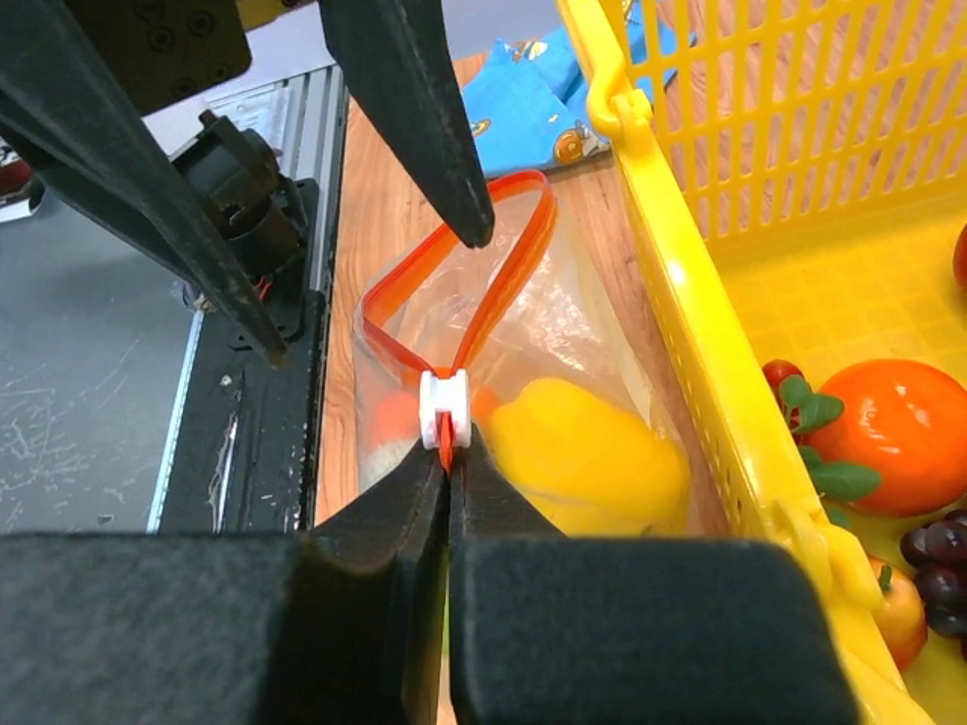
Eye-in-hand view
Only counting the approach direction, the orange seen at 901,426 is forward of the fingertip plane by 0.08 metres.
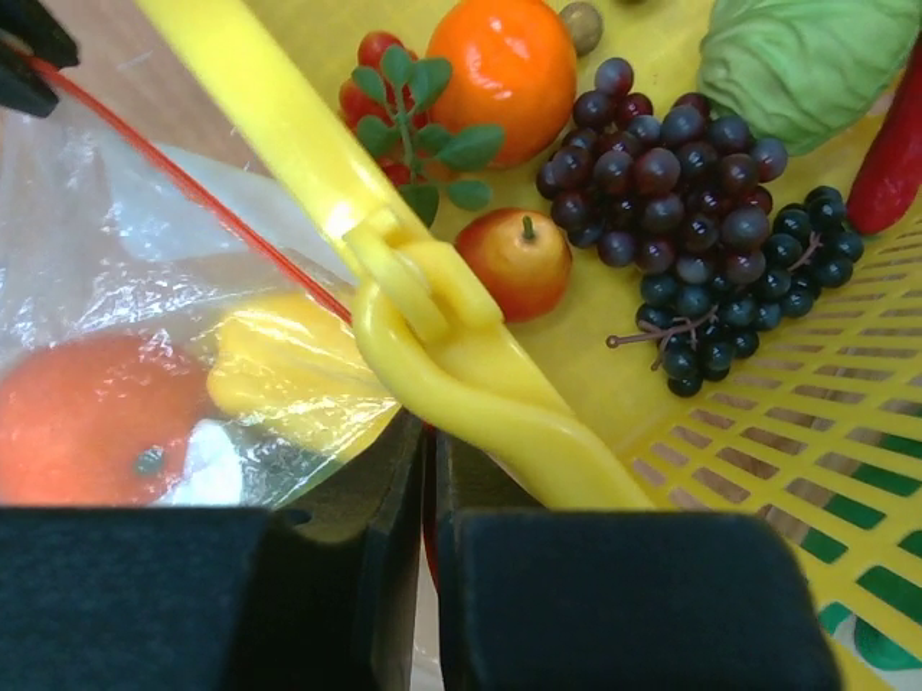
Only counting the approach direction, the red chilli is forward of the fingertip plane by 0.17 metres.
